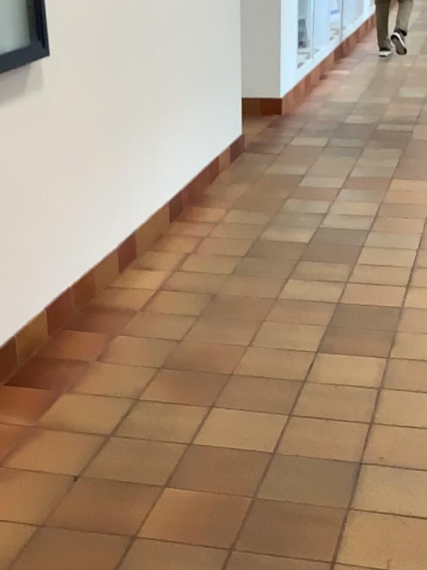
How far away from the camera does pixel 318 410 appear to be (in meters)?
3.13

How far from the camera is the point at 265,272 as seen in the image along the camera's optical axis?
432 centimetres

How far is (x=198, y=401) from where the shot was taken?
322 cm

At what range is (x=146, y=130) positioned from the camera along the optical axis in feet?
15.6

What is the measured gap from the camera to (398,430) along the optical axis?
300 cm

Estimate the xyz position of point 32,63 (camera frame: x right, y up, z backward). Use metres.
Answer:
(-0.61, 0.75, -3.50)

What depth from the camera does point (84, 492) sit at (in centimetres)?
272

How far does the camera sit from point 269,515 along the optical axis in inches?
102

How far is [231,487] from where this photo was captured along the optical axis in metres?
2.72

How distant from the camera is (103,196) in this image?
425cm
